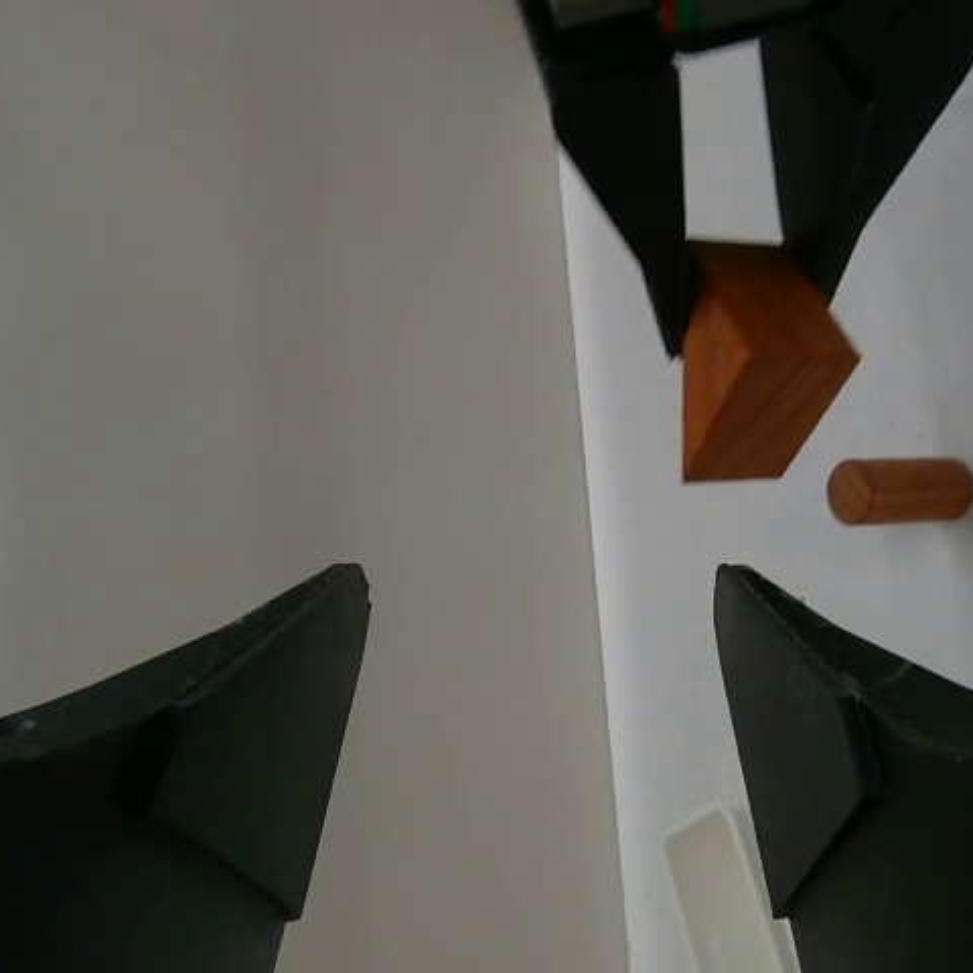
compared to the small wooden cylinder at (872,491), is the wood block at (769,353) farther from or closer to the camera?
closer
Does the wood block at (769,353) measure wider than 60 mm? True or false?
false
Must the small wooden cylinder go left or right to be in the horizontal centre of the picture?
left
